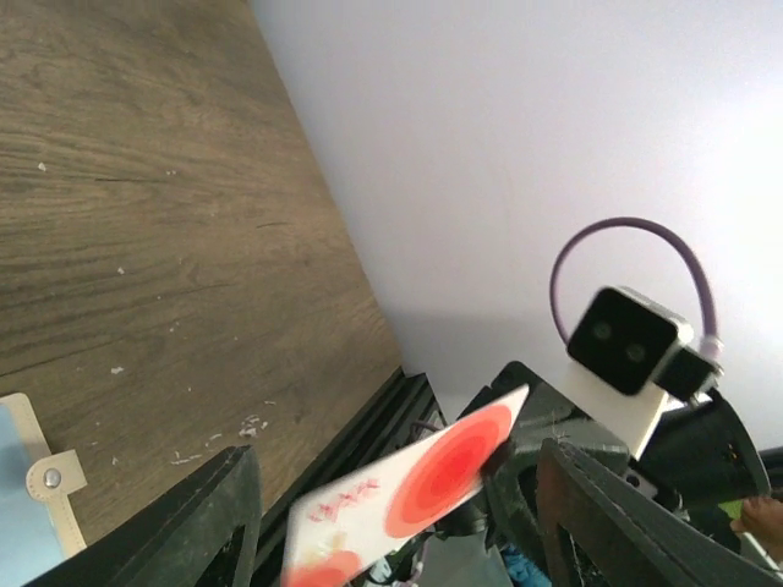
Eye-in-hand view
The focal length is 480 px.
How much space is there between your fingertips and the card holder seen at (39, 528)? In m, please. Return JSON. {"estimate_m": 0.258}
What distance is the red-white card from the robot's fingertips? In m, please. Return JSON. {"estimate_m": 0.041}
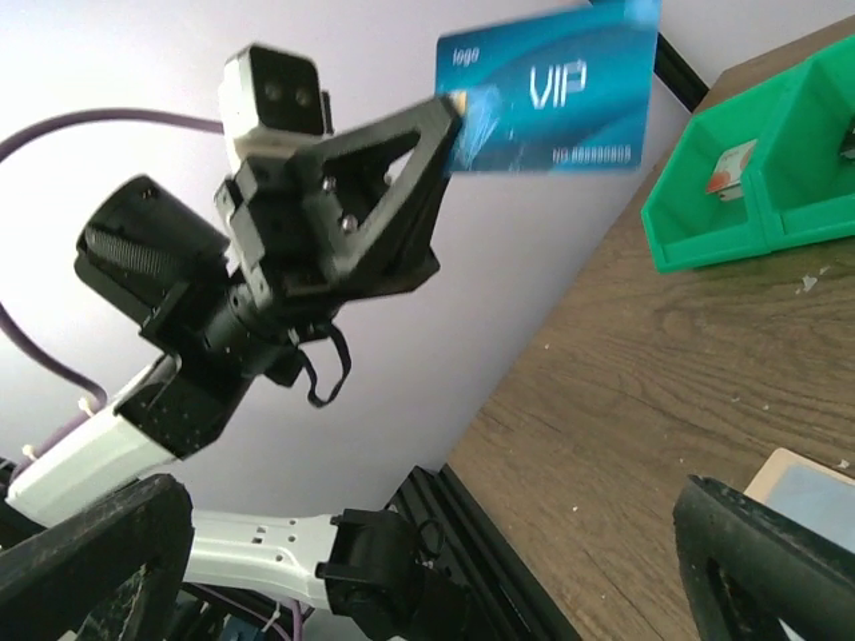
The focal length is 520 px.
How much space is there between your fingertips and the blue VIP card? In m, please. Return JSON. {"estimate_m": 0.146}
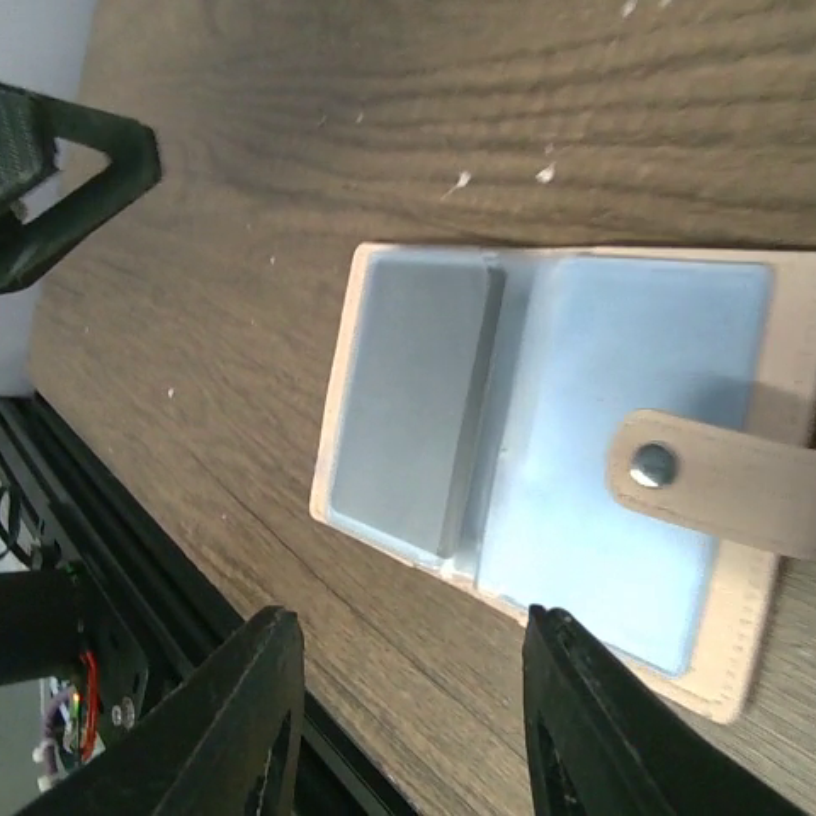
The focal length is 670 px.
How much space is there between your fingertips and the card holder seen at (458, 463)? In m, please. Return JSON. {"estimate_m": 0.104}
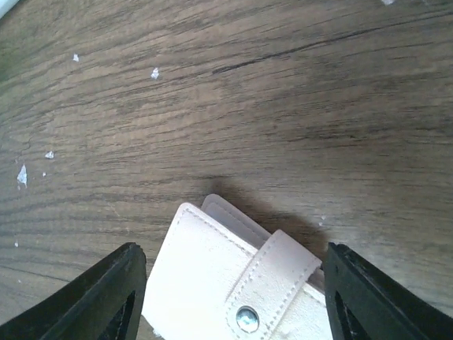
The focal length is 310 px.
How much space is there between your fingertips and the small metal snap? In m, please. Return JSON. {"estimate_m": 0.045}
